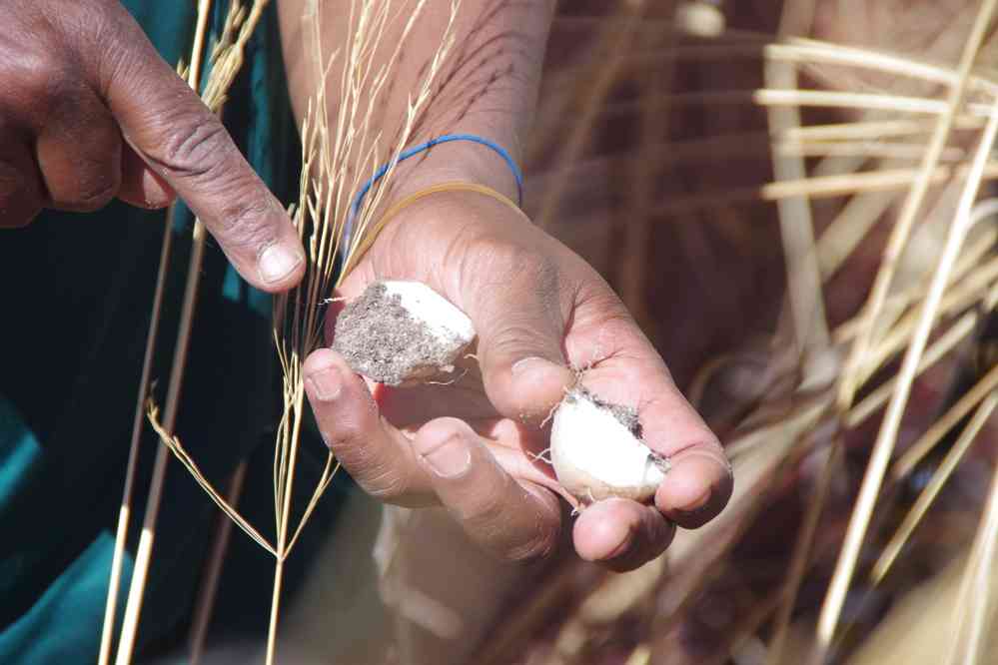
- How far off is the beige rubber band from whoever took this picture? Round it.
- 44 cm.
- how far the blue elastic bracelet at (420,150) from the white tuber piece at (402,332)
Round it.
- 8 cm.
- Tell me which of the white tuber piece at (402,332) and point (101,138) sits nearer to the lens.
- Point (101,138).
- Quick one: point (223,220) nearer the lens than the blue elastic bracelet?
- Yes.
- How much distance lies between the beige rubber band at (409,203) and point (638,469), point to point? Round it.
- 12 cm.
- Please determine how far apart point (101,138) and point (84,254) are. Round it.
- 6 cm.
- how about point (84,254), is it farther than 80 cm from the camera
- No.
